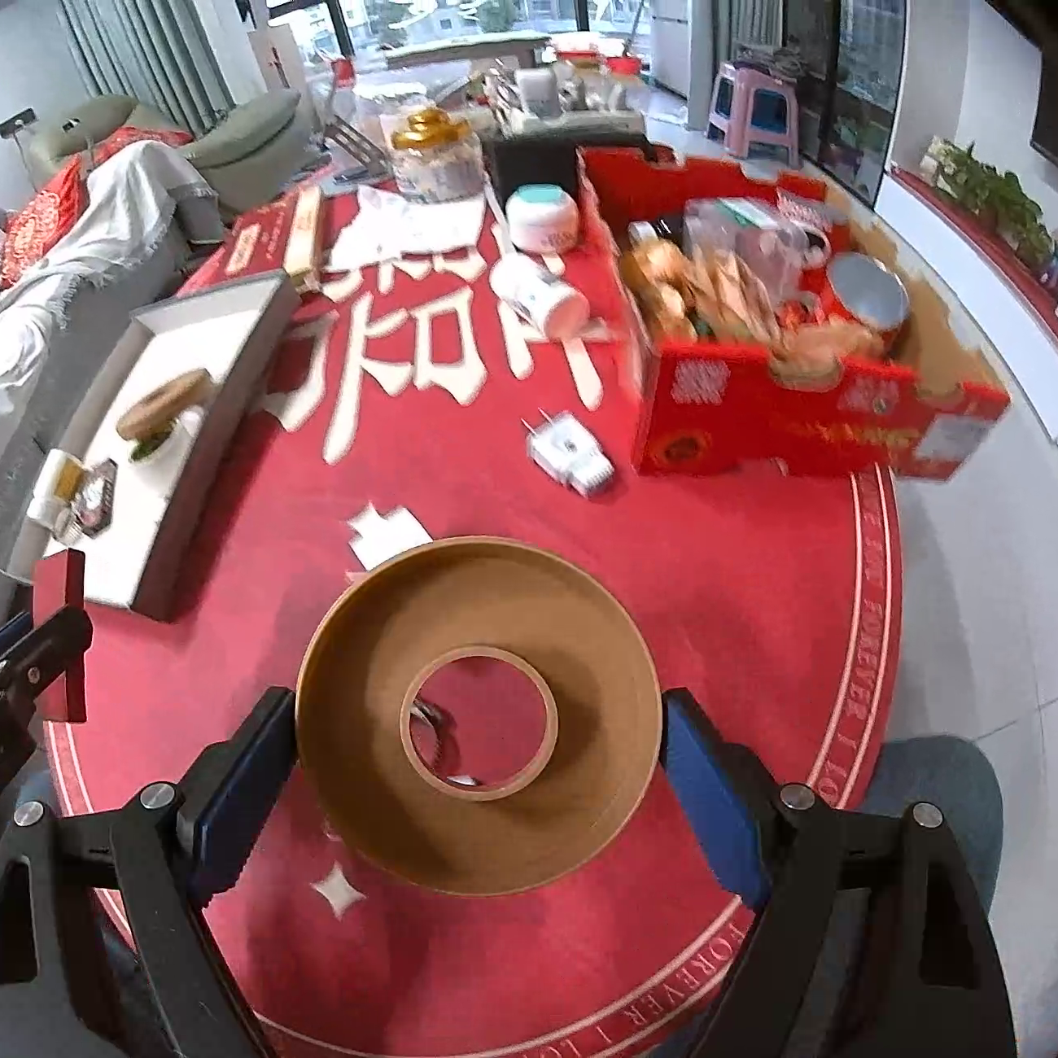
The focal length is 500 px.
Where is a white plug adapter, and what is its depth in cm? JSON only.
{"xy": [567, 452], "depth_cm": 26.0}
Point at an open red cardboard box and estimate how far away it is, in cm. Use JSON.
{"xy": [783, 424], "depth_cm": 21.5}
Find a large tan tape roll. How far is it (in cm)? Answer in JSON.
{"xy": [478, 717], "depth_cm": 22.1}
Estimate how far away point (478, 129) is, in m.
0.469
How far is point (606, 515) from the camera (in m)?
0.259
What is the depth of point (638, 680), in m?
0.108
